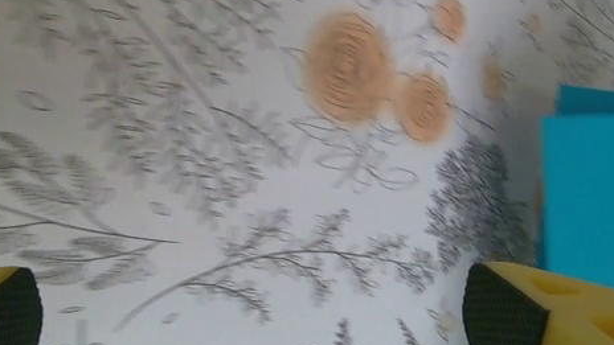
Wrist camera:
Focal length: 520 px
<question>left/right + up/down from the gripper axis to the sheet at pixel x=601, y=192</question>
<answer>129mm to the right / 40mm down</answer>
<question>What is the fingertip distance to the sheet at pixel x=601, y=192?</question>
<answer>approx 158mm</answer>
